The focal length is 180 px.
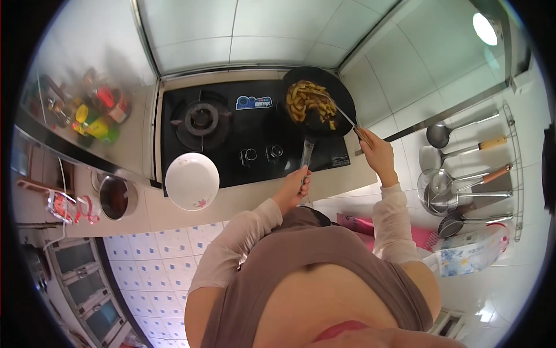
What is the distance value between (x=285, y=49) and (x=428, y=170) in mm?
711

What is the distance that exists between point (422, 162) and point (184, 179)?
2.680 feet

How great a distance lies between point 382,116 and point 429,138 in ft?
0.904

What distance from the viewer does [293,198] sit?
466 mm

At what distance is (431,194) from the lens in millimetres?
440

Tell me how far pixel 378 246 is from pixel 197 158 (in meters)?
0.586

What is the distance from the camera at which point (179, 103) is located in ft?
1.777

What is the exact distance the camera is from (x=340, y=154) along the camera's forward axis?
0.720m

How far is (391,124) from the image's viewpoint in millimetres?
651

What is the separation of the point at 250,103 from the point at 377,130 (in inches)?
22.18

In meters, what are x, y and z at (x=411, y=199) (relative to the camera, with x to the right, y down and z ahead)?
(0.531, 0.112, 0.605)

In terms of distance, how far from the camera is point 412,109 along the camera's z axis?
0.551 metres

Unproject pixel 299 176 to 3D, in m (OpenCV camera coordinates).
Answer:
(0.039, 0.011, 0.479)

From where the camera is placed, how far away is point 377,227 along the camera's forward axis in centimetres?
41.4

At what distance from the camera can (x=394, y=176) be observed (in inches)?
15.17

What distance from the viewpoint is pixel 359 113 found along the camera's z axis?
780mm

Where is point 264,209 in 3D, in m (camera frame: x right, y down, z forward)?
(-0.050, 0.089, 0.429)
